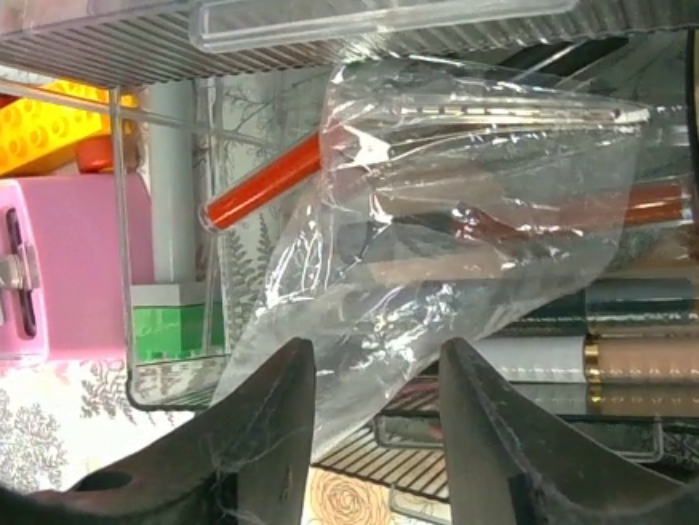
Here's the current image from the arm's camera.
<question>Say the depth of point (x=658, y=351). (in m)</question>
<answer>0.175</answer>
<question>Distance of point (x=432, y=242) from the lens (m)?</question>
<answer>0.180</answer>
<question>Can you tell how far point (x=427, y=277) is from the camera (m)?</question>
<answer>0.177</answer>
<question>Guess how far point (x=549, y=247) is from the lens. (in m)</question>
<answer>0.176</answer>
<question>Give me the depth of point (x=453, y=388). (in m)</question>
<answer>0.120</answer>
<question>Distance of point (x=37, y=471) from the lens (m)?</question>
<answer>0.394</answer>
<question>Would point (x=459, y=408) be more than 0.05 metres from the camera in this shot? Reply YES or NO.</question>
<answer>YES</answer>
